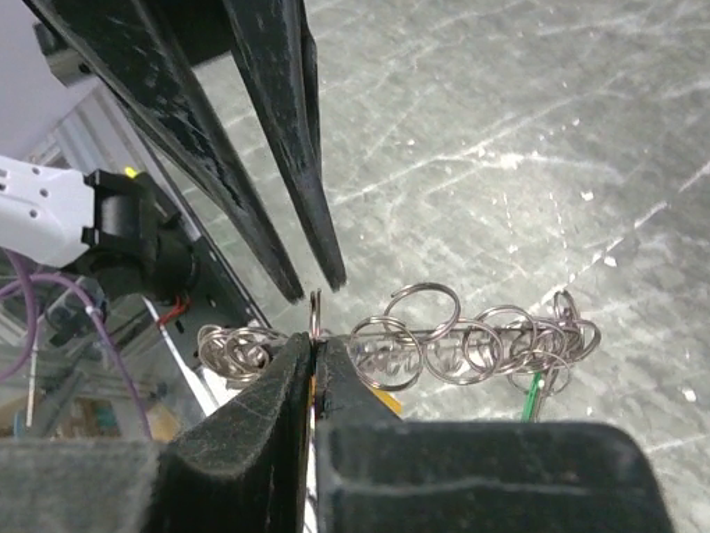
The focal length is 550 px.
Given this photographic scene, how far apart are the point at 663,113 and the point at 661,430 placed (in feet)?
0.841

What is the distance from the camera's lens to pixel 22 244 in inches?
15.07

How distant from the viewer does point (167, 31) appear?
4.23 inches

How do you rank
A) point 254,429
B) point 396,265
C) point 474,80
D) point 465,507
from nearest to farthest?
point 465,507, point 254,429, point 396,265, point 474,80

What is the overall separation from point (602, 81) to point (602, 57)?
24 mm

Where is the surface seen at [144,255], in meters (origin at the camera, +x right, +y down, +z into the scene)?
(-0.170, -0.009, 0.435)

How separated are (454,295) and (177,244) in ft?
0.871

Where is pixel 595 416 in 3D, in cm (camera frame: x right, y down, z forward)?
(17.8, 11.2, 40.6)

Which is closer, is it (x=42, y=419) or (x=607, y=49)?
(x=607, y=49)

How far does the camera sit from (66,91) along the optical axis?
2.160 feet

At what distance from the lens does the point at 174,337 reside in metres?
0.526

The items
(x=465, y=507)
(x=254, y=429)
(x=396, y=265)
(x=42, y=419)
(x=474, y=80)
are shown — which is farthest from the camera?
(x=42, y=419)

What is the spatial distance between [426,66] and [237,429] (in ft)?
1.702

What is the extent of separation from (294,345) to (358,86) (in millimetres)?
471

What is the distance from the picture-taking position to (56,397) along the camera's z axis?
106.9 cm

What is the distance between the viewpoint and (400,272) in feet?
1.596

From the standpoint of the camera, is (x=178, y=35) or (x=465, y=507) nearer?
(x=465, y=507)

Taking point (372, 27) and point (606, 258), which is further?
point (372, 27)

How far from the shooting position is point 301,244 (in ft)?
1.729

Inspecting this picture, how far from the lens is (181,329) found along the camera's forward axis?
0.526 meters

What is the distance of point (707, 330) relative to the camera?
40.2cm

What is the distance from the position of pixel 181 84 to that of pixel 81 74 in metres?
0.063

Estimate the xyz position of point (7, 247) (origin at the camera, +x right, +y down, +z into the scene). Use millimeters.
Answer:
(-248, -14, 381)
